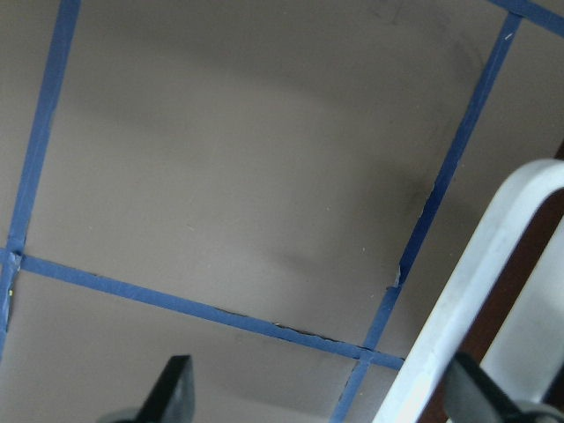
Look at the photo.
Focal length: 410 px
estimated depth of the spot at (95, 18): 0.221 m.
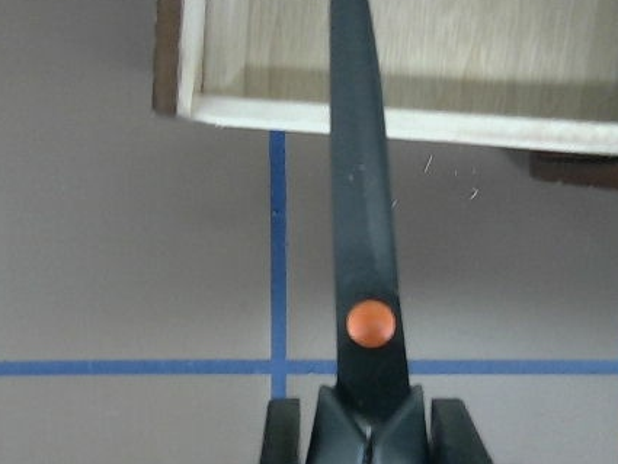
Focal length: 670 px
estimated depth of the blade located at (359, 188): 0.139 m.
